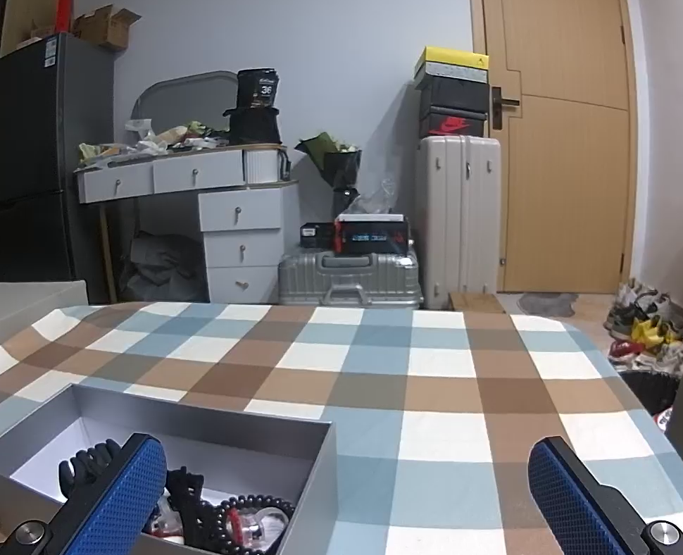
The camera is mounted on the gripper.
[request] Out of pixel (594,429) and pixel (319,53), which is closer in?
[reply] Pixel (594,429)
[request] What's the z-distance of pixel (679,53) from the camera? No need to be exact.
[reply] About 5 ft
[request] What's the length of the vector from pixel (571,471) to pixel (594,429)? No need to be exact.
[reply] About 1 ft
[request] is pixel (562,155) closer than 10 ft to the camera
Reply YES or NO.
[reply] YES
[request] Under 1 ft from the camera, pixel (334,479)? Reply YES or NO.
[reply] YES
